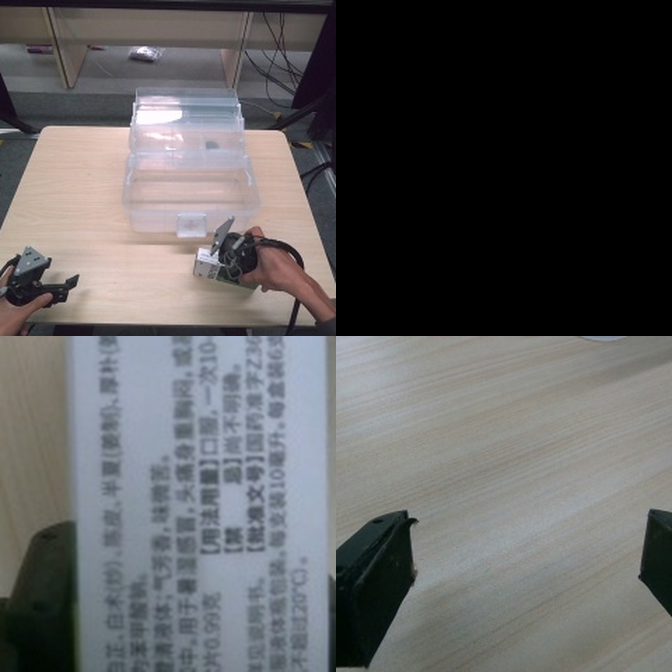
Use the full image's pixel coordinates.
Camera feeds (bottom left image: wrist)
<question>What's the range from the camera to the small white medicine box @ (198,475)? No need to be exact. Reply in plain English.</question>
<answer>In this image, the depth of the small white medicine box @ (198,475) is roughly 7 centimetres.</answer>
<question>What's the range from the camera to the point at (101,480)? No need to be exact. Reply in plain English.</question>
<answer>In this image, the depth of the point at (101,480) is roughly 7 centimetres.</answer>
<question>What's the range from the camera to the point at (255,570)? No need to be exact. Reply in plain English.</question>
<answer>In this image, the depth of the point at (255,570) is roughly 7 centimetres.</answer>
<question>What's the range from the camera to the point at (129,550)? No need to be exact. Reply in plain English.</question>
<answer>In this image, the depth of the point at (129,550) is roughly 7 centimetres.</answer>
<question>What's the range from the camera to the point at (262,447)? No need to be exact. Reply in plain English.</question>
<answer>In this image, the depth of the point at (262,447) is roughly 7 centimetres.</answer>
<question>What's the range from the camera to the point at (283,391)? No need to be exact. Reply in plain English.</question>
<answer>In this image, the depth of the point at (283,391) is roughly 7 centimetres.</answer>
